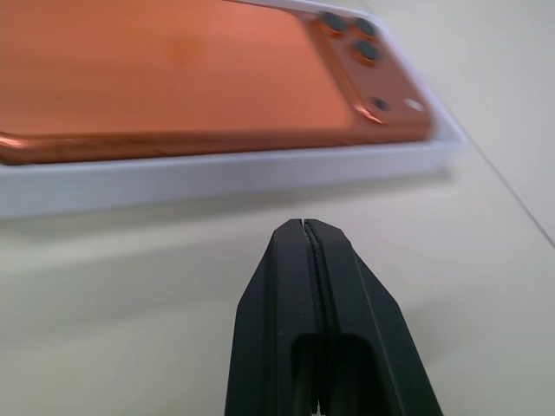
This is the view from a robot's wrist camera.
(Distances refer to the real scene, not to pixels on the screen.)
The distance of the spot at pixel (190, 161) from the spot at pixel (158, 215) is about two centimetres.
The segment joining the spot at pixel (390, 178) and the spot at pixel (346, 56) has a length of seven centimetres.
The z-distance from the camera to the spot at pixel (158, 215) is eleven centimetres.
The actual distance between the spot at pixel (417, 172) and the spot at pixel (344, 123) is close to five centimetres.
